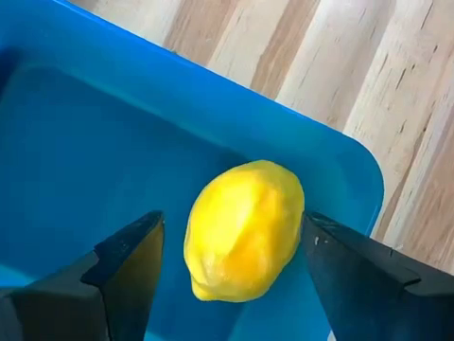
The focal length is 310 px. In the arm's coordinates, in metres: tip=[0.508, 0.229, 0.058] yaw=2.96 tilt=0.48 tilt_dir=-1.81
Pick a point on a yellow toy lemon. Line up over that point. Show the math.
Yellow toy lemon: at (245, 230)
Going straight down, the gripper lands at: (234, 225)
Gap right in the image ≈ 0.004 m
Gap up in the image ≈ -0.001 m
Image right, in the arm's axes = (cos(yaw), sin(yaw)) = (cos(2.96), sin(2.96)) = (-0.984, 0.181)
Image up, in the arm's axes = (-sin(yaw), cos(yaw)) = (-0.181, -0.984)
Move = gap right × image right + gap up × image up = 0.004 × (-0.984, 0.181) + (-0.001) × (-0.181, -0.984) = (-0.004, 0.002) m
Target = tip + move = (0.508, 0.229) + (-0.004, 0.002) = (0.504, 0.231) m
Distance to move = √((-0.004)² + 0.002²) = 0.004 m
Lined up to begin with (within 0.02 m)? 0.004 < 0.02, so yes
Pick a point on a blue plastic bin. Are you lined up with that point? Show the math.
Blue plastic bin: at (16, 162)
Going straight down, the gripper lands at: (234, 225)
Gap right in the image ≈ -0.109 m
Gap up in the image ≈ 0.032 m
Image right, in the arm's axes = (cos(yaw), sin(yaw)) = (cos(2.96), sin(2.96)) = (-0.984, 0.181)
Image up, in the arm's axes = (-sin(yaw), cos(yaw)) = (-0.181, -0.984)
Move = gap right × image right + gap up × image up = -0.109 × (-0.984, 0.181) + 0.032 × (-0.181, -0.984) = (0.101, -0.051) m
Target = tip + move = (0.508, 0.229) + (0.101, -0.051) = (0.609, 0.178) m
Distance to move = √(0.101² + (-0.051)²) = 0.113 m
Lined up (within 0.02 m)? 0.113 ≥ 0.02, so no
